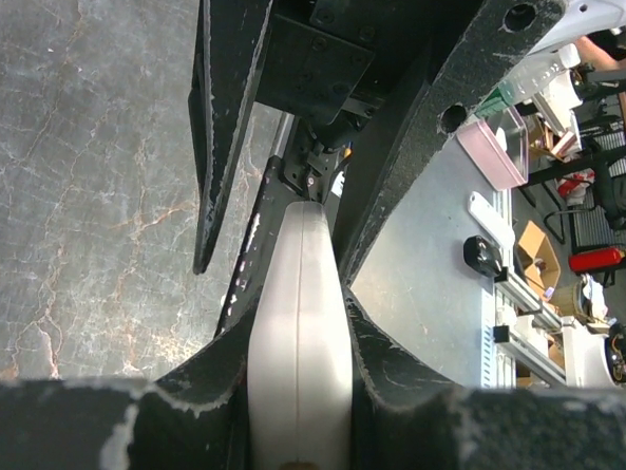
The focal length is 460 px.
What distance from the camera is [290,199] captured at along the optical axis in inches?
19.94

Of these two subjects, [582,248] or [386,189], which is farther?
[582,248]

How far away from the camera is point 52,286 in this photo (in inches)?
12.45

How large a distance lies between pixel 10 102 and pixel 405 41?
1.001 ft

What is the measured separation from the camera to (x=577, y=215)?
12.433 feet

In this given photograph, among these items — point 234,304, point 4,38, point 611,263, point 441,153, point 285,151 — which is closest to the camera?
point 4,38

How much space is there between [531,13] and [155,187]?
33.3 cm

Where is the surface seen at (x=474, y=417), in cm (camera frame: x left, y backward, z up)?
(-1.2, -3.3, -1.3)

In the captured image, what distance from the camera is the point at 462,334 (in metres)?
0.702

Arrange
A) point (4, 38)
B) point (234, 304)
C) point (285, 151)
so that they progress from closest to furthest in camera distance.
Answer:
point (4, 38), point (234, 304), point (285, 151)

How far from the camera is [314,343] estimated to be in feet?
0.255

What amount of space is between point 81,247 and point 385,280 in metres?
0.374

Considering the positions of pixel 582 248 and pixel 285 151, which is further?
pixel 582 248

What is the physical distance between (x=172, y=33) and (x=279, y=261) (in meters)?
0.412

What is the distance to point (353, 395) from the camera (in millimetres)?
63

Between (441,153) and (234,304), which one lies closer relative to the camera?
(234,304)

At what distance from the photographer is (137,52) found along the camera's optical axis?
410mm

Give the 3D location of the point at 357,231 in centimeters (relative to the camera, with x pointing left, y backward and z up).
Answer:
(-1.5, -15.6, 0.1)

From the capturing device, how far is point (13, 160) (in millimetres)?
317

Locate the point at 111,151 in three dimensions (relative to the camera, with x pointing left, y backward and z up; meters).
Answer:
(0.165, -0.370, 0.068)

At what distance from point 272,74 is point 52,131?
0.247 m

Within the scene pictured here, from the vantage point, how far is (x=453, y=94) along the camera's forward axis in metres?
0.136

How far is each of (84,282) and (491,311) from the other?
0.664m
